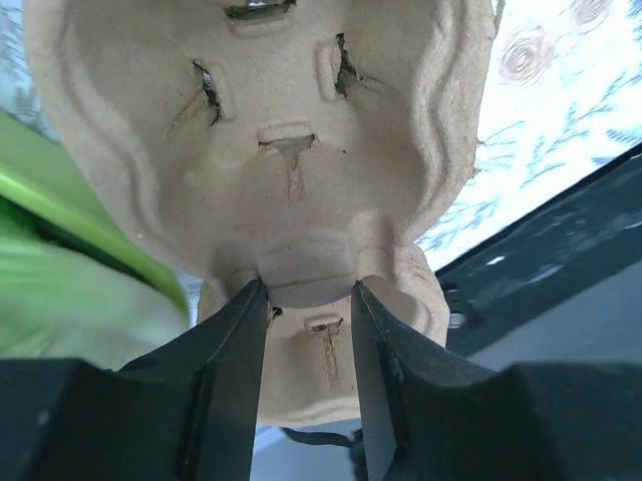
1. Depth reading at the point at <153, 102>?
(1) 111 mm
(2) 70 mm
(1)
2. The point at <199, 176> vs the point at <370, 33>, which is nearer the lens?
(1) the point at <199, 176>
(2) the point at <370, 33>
(2)
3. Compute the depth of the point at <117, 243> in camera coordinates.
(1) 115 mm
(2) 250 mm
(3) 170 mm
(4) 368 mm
(3)
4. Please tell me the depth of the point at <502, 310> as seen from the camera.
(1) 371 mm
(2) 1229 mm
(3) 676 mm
(1)
